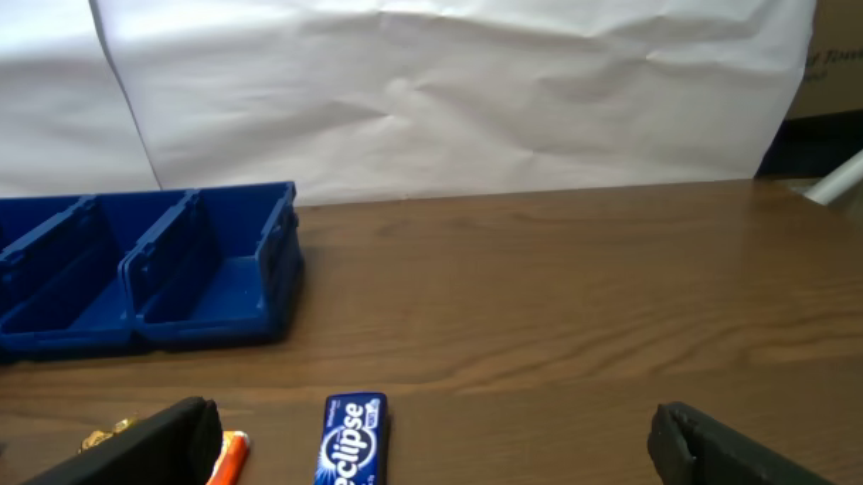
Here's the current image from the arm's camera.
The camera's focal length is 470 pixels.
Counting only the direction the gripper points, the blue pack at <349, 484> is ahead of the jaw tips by 8.6 cm.
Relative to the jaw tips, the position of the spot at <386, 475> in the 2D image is lower.
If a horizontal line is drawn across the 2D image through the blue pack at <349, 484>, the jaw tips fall above it.
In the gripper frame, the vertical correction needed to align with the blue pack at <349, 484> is 14.8 cm down.
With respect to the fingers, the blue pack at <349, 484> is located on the left.
